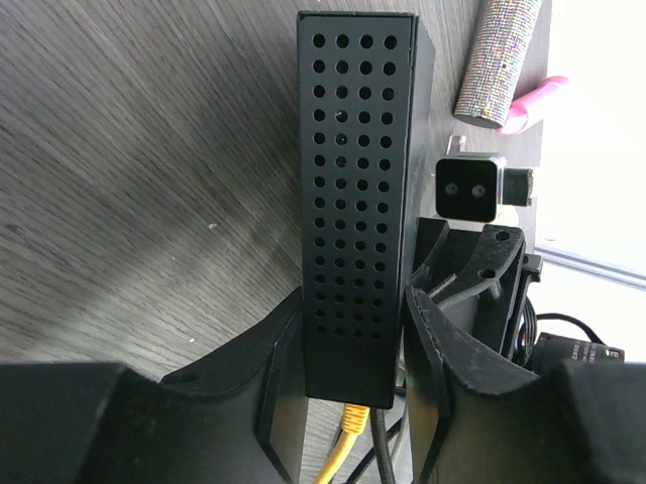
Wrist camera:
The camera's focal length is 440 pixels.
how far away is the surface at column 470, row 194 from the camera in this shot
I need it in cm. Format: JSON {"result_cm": 27.4}
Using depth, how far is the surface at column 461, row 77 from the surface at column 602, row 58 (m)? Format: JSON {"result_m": 0.324}
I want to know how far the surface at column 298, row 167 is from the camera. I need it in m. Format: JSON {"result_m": 0.198}
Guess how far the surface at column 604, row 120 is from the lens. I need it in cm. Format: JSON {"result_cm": 58.6}
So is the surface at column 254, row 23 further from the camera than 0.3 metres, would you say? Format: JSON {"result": false}
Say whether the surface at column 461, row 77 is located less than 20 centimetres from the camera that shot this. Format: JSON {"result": false}
